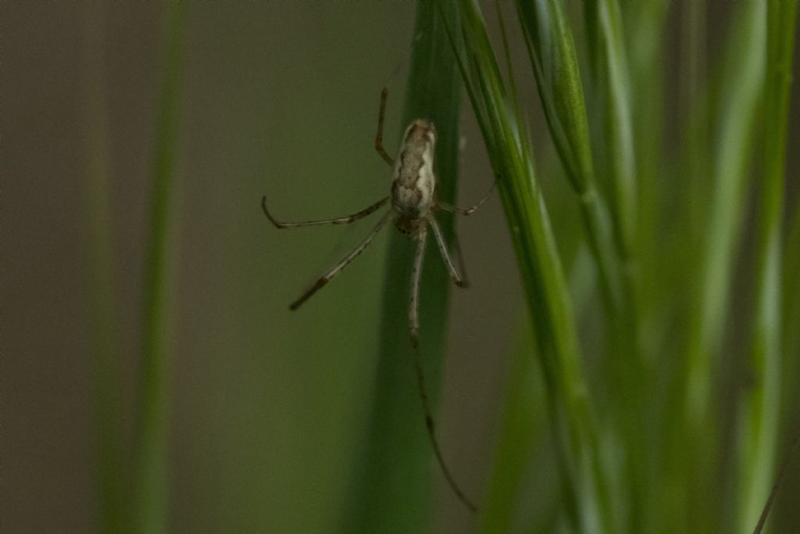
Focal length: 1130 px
Is the point at (368, 162) more in the foreground than the long-legged spider at (408, 223)? (Y/N) -> N
Need the closer of the point at (259, 378) and the point at (742, 125) to the camera. -> the point at (742, 125)
How much distance separates the camera from the point at (546, 313)? Answer in cm. -> 6.9cm
The point at (546, 313) from the long-legged spider at (408, 223), distance? Answer in cm. -> 1.6cm
Any idea how far the point at (742, 125) is from the point at (259, 378)? Answer in cm. -> 5.9cm
